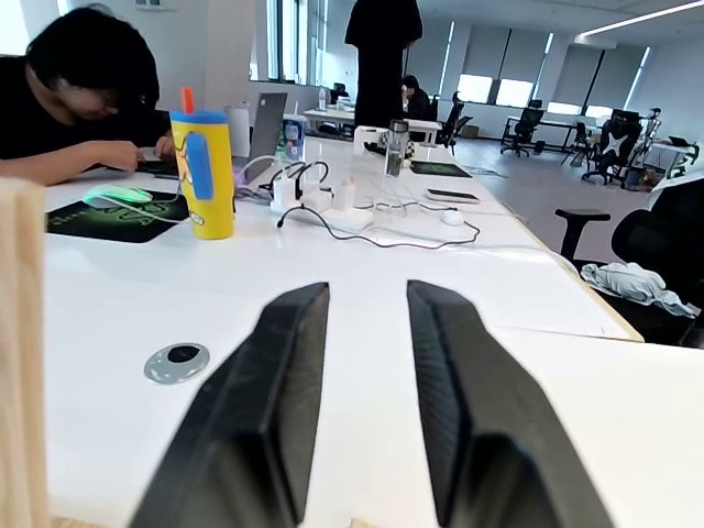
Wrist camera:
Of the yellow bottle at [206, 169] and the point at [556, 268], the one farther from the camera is the point at [556, 268].
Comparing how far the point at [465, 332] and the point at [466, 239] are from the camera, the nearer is the point at [465, 332].
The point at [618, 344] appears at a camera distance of 43 cm.
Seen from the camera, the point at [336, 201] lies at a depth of 73 cm.
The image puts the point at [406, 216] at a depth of 82 cm.
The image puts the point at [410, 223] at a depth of 77 cm.
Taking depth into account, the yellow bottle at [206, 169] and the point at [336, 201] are 28 cm apart.
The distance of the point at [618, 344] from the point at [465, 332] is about 49 cm.
